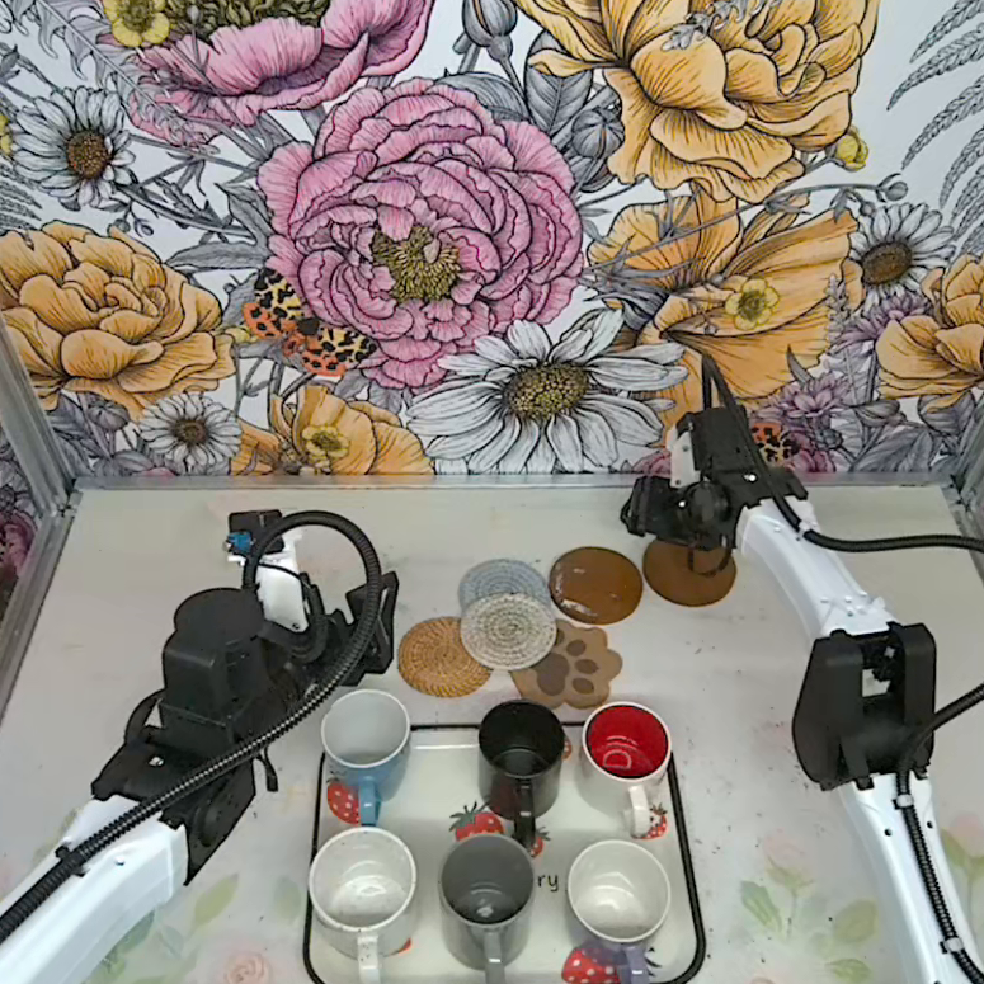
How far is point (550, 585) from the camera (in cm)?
113.4
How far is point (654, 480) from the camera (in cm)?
108.1
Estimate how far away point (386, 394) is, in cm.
118.7
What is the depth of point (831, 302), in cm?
109.3
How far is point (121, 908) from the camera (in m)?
0.53
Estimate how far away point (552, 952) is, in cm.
85.8
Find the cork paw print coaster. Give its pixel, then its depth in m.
(579, 668), 1.060 m
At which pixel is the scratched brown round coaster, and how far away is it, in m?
(594, 585), 1.146 m
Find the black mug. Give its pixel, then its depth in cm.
(519, 744), 93.5 cm
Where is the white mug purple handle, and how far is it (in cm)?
(617, 893), 87.1 cm
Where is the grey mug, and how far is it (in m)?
(488, 884), 0.873 m
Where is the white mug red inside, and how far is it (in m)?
(624, 748), 0.965 m
